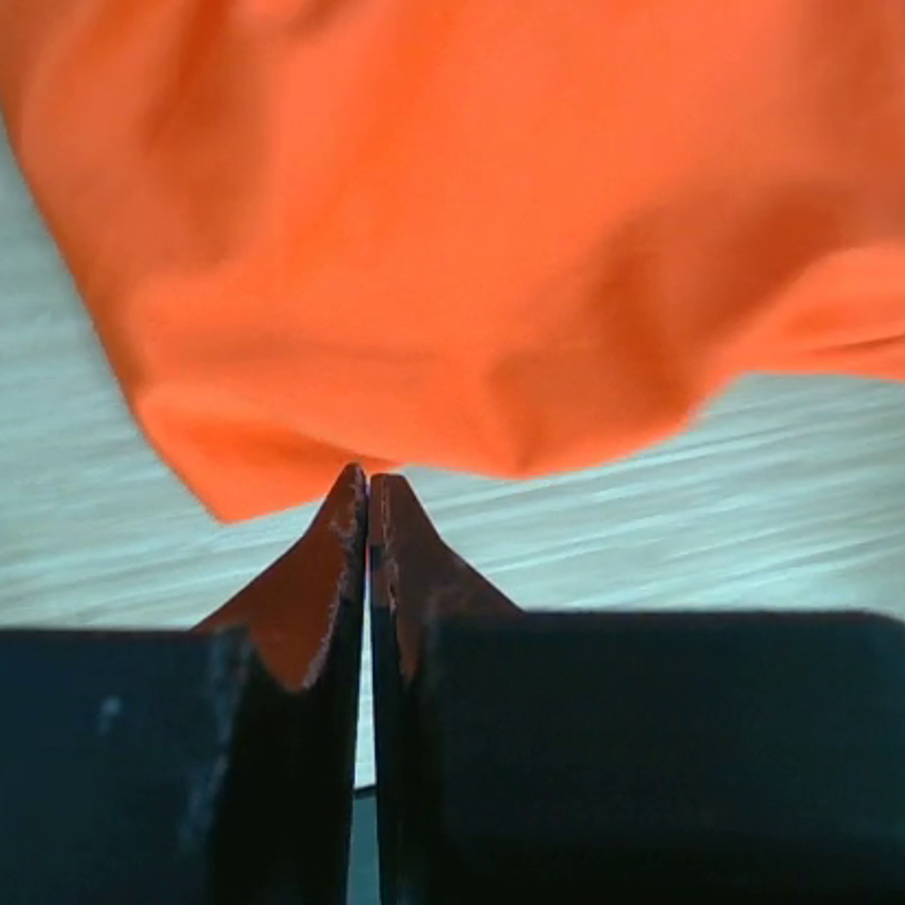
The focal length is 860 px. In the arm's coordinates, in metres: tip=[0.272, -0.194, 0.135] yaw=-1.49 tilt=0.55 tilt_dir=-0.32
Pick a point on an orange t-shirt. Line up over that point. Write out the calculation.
Orange t-shirt: at (522, 158)
Where the gripper would land: (287, 310)
Gap right in the picture ≈ 0.073 m
Gap up in the picture ≈ 0.040 m
Picture right, in the arm's axes = (cos(yaw), sin(yaw)) = (cos(-1.49), sin(-1.49)) = (0.081, -0.997)
Picture up, in the arm's axes = (-sin(yaw), cos(yaw)) = (0.997, 0.081)
Move = gap right · picture right + gap up · picture up = 0.073 · (0.081, -0.997) + 0.040 · (0.997, 0.081) = (0.046, -0.070) m
Goal = tip + move = (0.272, -0.194) + (0.046, -0.070) = (0.318, -0.264) m
Length of the move = √(0.046² + (-0.070)²) = 0.084 m
Lined up to begin with (within 0.02 m)? 0.084 ≥ 0.02, so no
